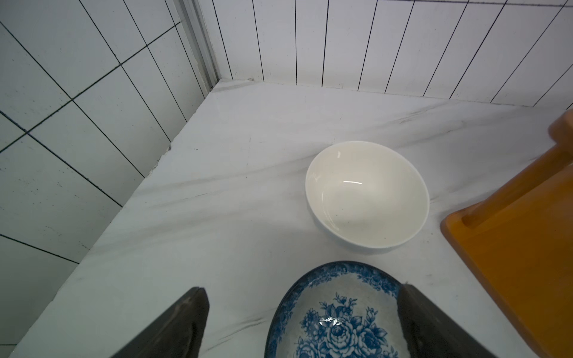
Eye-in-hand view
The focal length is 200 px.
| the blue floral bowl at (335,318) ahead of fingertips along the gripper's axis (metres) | 0.043 |
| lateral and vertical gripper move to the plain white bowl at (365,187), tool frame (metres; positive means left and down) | [-0.084, 0.030] |
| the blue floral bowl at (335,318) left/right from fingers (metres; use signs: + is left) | -0.034 |
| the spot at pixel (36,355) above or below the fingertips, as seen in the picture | below |
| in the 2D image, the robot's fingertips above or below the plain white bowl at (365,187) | below |
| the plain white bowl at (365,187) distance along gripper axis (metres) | 0.153 |
